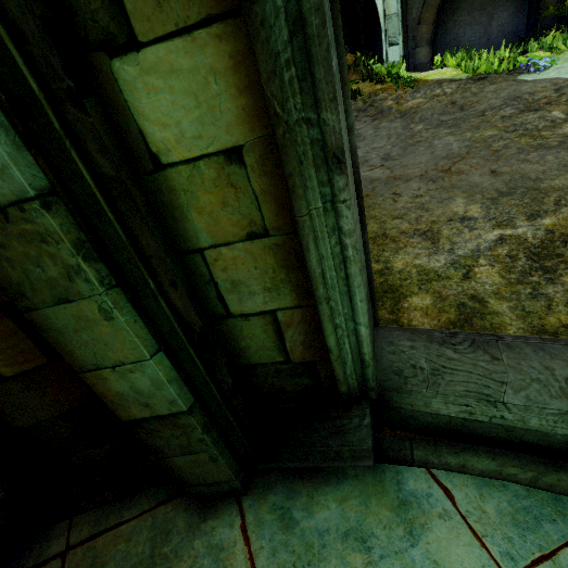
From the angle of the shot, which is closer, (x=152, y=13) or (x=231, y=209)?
(x=152, y=13)

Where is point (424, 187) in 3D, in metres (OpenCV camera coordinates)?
(1.89, -1.29, 4.74)

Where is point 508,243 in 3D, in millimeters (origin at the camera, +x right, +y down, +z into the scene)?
(2260, -398, 3521)

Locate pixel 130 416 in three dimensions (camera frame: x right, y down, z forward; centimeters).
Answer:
(-73, 64, 164)

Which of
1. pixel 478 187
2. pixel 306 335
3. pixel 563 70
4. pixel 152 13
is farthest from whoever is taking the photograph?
pixel 563 70

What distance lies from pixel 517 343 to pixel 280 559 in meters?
1.93

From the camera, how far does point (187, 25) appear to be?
1.10 m

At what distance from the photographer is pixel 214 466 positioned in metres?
1.93

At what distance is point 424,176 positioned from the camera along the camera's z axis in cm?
501

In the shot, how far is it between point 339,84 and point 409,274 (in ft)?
7.82

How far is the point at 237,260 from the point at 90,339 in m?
0.68

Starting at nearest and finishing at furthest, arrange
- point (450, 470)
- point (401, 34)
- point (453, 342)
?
1. point (450, 470)
2. point (453, 342)
3. point (401, 34)

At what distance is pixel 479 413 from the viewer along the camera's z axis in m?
1.96

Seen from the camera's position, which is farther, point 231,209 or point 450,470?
point 450,470

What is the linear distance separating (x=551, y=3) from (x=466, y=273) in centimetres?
988

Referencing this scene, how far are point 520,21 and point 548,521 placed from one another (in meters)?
12.5

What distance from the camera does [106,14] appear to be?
1099 millimetres

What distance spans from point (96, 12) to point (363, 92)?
9100 millimetres

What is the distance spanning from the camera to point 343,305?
170cm

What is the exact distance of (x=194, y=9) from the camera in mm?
1074

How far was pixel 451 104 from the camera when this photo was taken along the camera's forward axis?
7.19m

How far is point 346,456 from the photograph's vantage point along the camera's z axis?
82.0 inches

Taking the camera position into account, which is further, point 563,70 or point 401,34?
point 401,34
